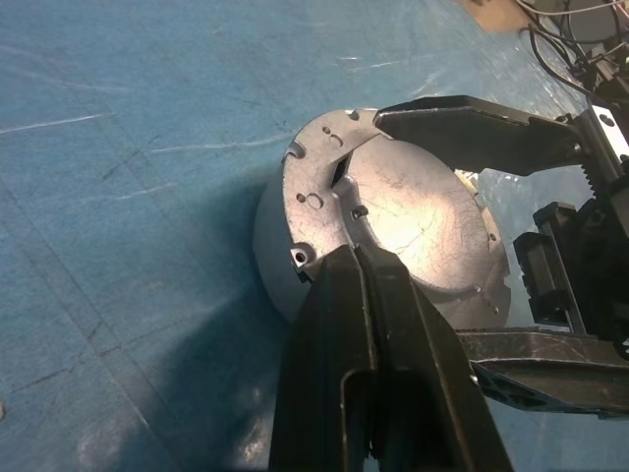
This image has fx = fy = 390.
Question: What's the as-the-crow-flies distance from point (464, 333) to point (505, 195), in cm?
Answer: Approximately 21.5cm

Question: Tell me how far into the scene point (505, 195) sits, measured from the camera. Answer in cm.
Answer: Approximately 27.4cm

Question: I need to know which of point (42, 134) and point (464, 333) is farther from the camera.
Answer: Point (42, 134)

Question: Who's closer to the camera, point (347, 32) or point (135, 294)?
Answer: Point (135, 294)

Question: Which is closer to where the photo was taken from, point (241, 91) or point (554, 369)?
Answer: Point (554, 369)

